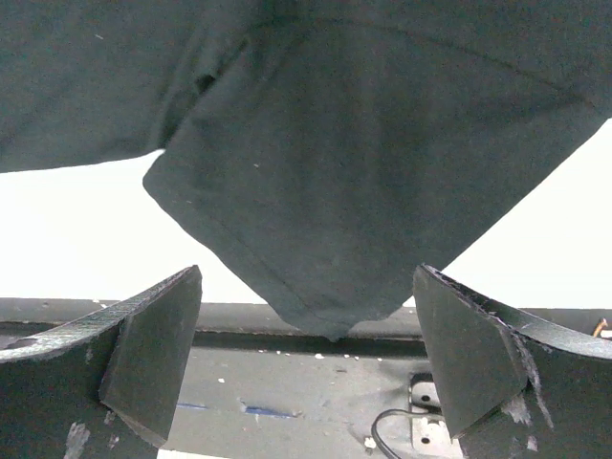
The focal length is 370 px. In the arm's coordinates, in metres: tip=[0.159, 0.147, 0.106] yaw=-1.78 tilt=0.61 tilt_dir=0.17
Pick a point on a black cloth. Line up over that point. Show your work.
Black cloth: pixel (347, 141)
Spot straight below the gripper: (344, 208)
Offset right in the image ~ 0.001 m
Offset up in the image ~ 0.042 m
Image right, in the arm's axes = (cos(yaw), sin(yaw)) = (cos(-1.78), sin(-1.78)) = (-0.208, -0.978)
Image up, in the arm's axes = (-sin(yaw), cos(yaw)) = (0.978, -0.208)
Move = offset right * image right + offset up * image up = 0.001 * (-0.208, -0.978) + 0.042 * (0.978, -0.208) = (0.041, -0.010) m
Target = tip + move = (0.159, 0.147) + (0.041, -0.010) = (0.200, 0.137) m
Length of the move = sqrt(0.041**2 + (-0.010)**2) = 0.042 m
Lined up before the move (within 0.02 m)? 0.042 >= 0.02, so no
